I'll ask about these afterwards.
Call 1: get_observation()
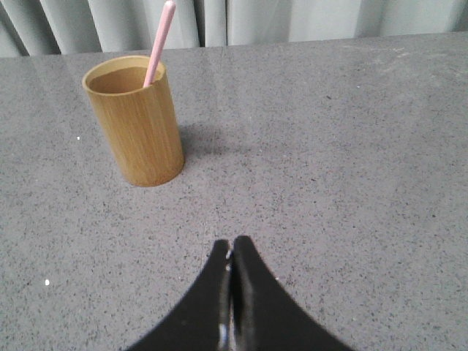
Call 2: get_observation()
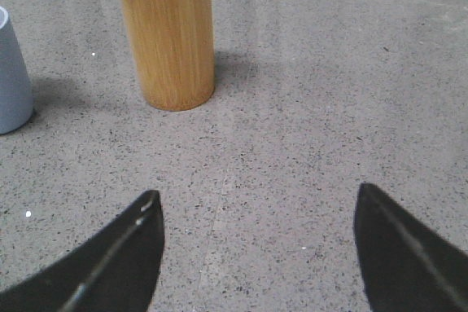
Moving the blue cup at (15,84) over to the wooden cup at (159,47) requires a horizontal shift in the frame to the right.
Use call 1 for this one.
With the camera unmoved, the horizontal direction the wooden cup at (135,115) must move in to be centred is right.
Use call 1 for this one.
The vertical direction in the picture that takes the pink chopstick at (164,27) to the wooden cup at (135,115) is down.
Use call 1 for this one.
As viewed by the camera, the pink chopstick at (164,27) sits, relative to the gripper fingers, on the left.
